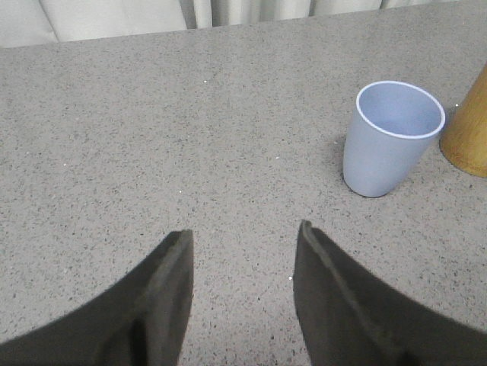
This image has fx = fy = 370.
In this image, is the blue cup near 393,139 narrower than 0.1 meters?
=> yes
